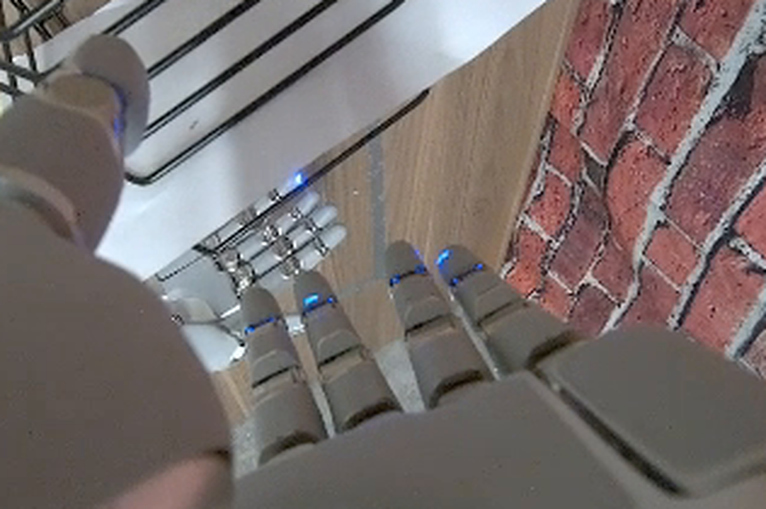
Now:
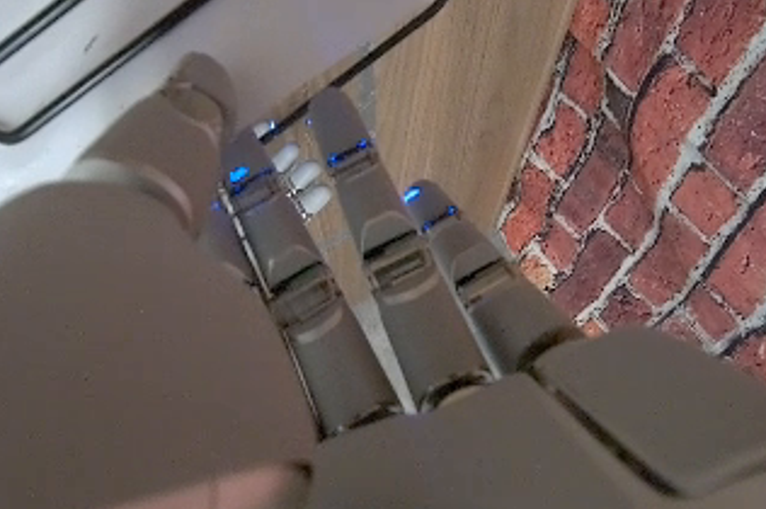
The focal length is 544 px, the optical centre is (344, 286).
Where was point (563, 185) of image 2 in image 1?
[555, 244]
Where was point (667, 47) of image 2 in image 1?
[629, 125]
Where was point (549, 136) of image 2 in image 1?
[539, 202]
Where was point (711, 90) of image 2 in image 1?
[666, 160]
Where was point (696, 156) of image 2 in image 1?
[660, 215]
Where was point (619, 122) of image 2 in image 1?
[597, 188]
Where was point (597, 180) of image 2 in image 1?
[583, 239]
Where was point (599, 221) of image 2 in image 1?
[588, 277]
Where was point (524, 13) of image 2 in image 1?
[509, 98]
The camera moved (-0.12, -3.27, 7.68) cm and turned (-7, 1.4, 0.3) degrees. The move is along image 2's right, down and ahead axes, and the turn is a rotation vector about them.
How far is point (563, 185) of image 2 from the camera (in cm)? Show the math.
Match in image 1: (555, 244)
Lens distortion: small, but non-square pixels can throw off triangulation
Depth by eye ≈ 73.0 cm
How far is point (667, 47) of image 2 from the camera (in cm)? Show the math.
Match in image 1: (629, 125)
Lens distortion: small, but non-square pixels can throw off triangulation
Depth by eye ≈ 49.1 cm
